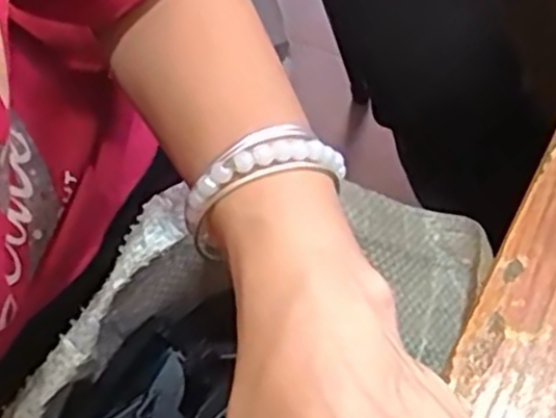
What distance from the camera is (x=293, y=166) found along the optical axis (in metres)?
0.277

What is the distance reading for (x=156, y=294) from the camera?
41.2 centimetres

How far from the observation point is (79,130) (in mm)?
360

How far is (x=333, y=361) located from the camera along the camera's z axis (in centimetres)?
22.1

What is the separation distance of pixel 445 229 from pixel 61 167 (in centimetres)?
21.6

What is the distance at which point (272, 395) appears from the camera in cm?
21.8

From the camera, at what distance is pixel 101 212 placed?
375 millimetres

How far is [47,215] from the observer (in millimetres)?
344

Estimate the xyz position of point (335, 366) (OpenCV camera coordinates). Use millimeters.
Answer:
(17, 45, 220)

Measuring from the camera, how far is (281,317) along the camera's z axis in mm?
233

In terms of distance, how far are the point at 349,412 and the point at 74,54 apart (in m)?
0.245

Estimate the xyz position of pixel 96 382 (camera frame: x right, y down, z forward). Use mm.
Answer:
(-92, 89, 415)

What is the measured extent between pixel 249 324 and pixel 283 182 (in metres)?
0.056

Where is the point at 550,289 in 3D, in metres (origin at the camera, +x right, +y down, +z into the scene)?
(0.092, 0.027, 0.250)

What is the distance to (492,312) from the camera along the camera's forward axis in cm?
24.9
